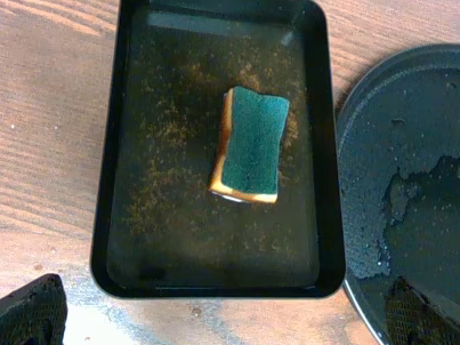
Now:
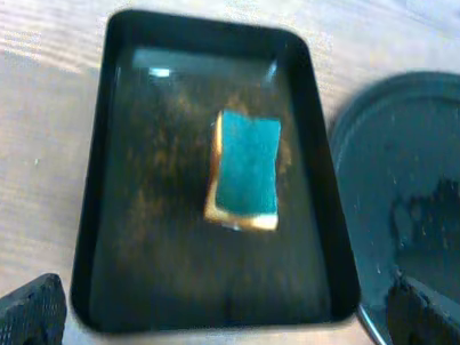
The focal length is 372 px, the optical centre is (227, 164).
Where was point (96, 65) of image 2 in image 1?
[111, 27]
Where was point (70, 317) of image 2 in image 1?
[90, 272]
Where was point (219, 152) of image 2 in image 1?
[228, 128]
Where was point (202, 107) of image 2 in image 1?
[214, 76]
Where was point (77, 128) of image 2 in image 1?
[93, 95]
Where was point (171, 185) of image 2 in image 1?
[181, 155]
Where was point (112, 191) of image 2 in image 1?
[126, 159]
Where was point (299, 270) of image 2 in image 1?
[294, 240]
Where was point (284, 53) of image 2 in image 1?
[301, 20]
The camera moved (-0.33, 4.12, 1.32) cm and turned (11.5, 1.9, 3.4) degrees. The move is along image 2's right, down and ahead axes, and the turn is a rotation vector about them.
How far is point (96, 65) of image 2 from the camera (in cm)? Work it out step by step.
Match in image 1: (111, 27)
Lens distortion: small
With the camera's turn undone = (111, 27) rotated by (-11.5, -1.9, -3.4) degrees = (98, 113)
Disparity in y = 113 - 65 = 48 px
Pixels from centre = 113 - 164 = -51 px
Depth = (focal length × move down - pixels from centre × move ahead) / disparity = (372 × 4.12 - (-51) × 1.32) / 48 = (1532.64 - (-67.32)) / 48 = 1599.96 / 48 = 33.3 cm
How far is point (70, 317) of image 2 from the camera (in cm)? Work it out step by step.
Match in image 1: (90, 272)
Lens distortion: small
With the camera's turn undone = (90, 272) rotated by (-11.5, -1.9, -3.4) degrees = (73, 371)
Disparity in y = 371 - 317 = 54 px
Pixels from centre = 371 - 164 = 207 px
Depth = (focal length × move down - pixels from centre × move ahead) / disparity = (372 × 4.12 - 207 × 1.32) / 54 = (1532.64 - 273.24) / 54 = 1259.4 / 54 = 23.3 cm
